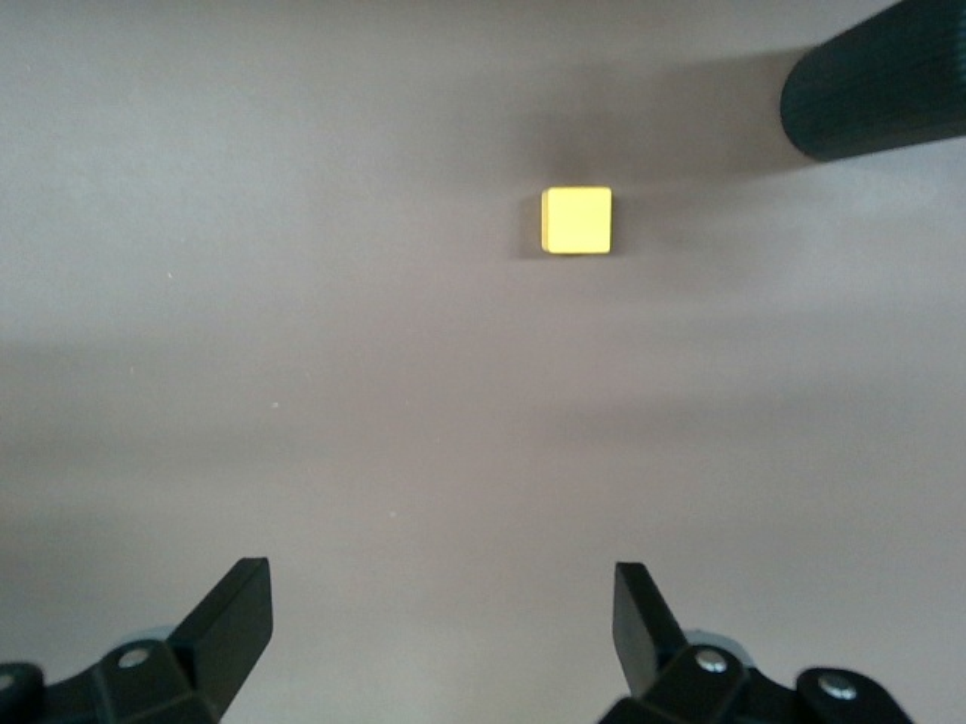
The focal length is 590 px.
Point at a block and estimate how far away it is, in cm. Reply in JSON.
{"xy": [578, 220], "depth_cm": 45.5}
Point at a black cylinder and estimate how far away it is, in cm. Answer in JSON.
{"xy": [877, 100], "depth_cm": 37.5}
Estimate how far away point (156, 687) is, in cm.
10.1
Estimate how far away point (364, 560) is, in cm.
57.8
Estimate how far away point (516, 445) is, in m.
0.55
